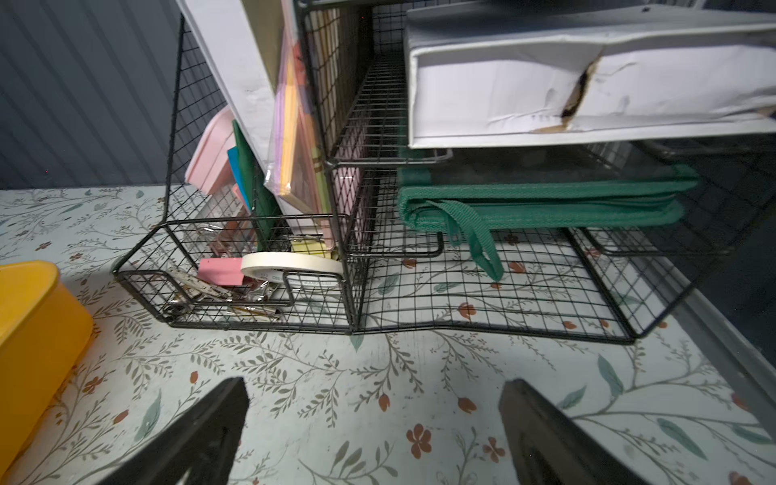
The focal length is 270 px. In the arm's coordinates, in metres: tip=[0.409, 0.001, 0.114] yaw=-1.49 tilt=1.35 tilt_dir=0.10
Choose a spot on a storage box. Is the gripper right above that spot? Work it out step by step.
Storage box: at (653, 71)
Spot straight below the gripper: (390, 479)
Error right in the image ≈ 0.124 m
Error up in the image ≈ 0.091 m
Image right, in the arm's axes = (cos(yaw), sin(yaw)) = (cos(-1.49), sin(-1.49)) = (0.081, -0.997)
Image up, in the arm's axes = (-sin(yaw), cos(yaw)) = (0.997, 0.081)
Move = error right × image right + error up × image up = 0.124 × (0.081, -0.997) + 0.091 × (0.997, 0.081) = (0.101, -0.116) m
Target = tip + move = (0.409, 0.001) + (0.101, -0.116) = (0.510, -0.115) m
Distance to move = √(0.101² + (-0.116)²) = 0.154 m
Lined up (within 0.02 m)? 0.154 ≥ 0.02, so no
